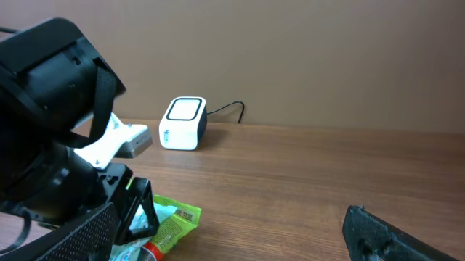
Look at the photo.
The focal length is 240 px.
* **Camera frame vertical offset sign from the gripper axis for the green packet:** down
* **the green packet L-R distance from jaws:** left 6.7 centimetres
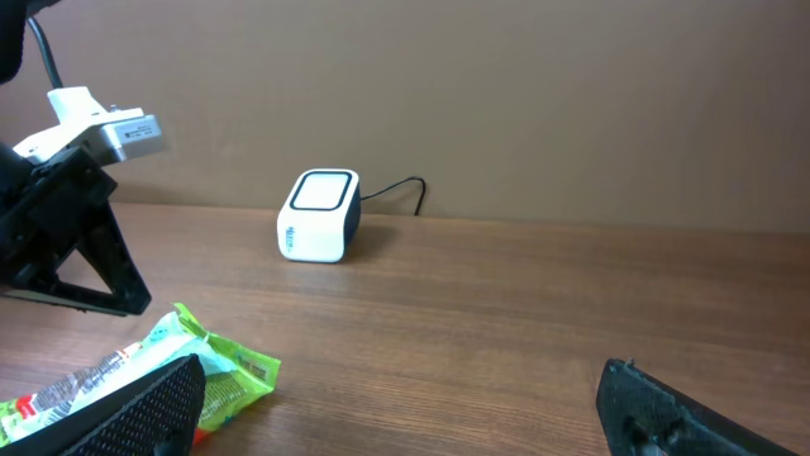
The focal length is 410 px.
* **the green packet L-R distance from jaws:** left 11.8 centimetres
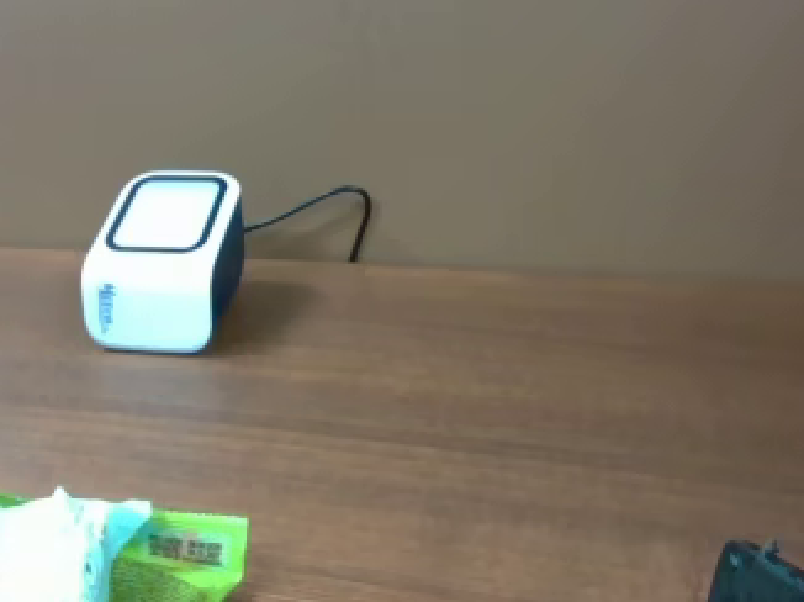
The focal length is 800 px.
* **the pale white-and-blue plastic snack packet at (x=25, y=553) L-R distance from jaws:** left 10.8 centimetres
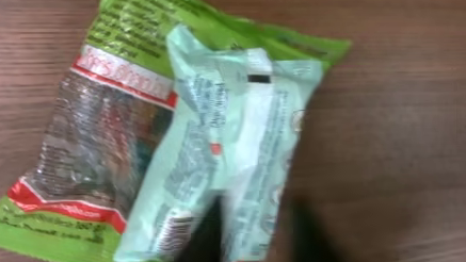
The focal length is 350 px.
* **the green packet at (x=57, y=220) L-R distance from jaws:** left 11.2 centimetres
